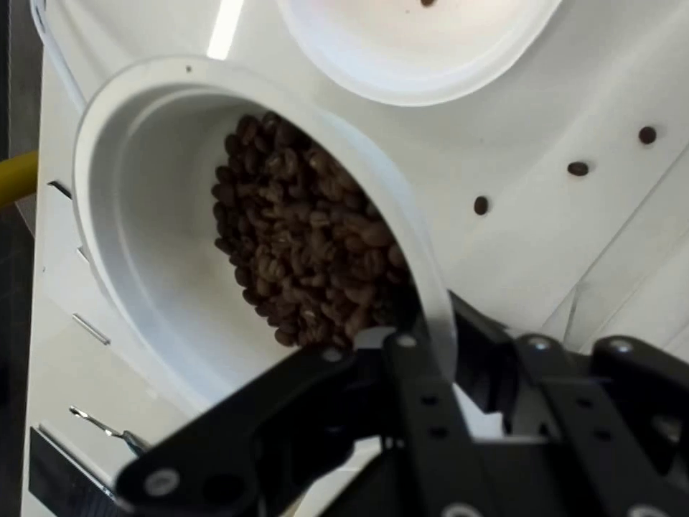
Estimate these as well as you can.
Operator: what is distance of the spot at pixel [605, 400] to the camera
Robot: 0.097 m
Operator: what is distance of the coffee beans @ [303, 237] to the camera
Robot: 0.200 m
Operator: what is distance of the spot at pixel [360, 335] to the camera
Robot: 0.150 m
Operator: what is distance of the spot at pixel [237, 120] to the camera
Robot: 0.212 m
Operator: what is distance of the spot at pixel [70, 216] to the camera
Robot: 0.569 m
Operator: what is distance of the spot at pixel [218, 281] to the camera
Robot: 0.249 m
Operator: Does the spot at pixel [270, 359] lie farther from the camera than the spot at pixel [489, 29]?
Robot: nope
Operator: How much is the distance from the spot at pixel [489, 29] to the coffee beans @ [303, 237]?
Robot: 0.177 m
